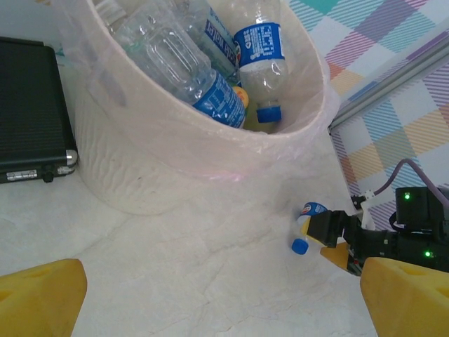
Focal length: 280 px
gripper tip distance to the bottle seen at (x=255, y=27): 30.2 cm
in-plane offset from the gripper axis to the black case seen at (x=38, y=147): 23.5 cm left; 5.7 cm down
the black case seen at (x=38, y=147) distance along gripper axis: 26.1 cm
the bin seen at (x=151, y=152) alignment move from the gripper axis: 6.2 cm left; 2.2 cm down
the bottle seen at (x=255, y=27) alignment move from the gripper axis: 4.0 cm right; 8.1 cm up
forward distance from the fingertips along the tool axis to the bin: 16.0 cm
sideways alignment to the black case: 23.5 cm left
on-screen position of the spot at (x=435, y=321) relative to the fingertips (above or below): below
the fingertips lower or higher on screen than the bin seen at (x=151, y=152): lower
